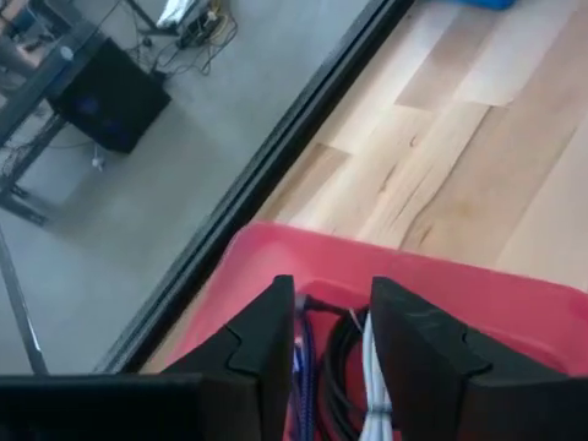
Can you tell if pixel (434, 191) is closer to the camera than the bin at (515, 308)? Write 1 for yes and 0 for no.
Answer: 0
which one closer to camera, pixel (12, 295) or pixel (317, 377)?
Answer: pixel (317, 377)
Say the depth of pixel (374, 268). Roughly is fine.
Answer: roughly 0.21 metres
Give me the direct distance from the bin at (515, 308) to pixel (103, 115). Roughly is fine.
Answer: roughly 2.40 metres
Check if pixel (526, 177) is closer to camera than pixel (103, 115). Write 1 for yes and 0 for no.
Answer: 1
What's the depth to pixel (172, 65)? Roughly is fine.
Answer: roughly 2.69 metres
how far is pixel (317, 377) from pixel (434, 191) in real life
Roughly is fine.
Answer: roughly 0.14 metres
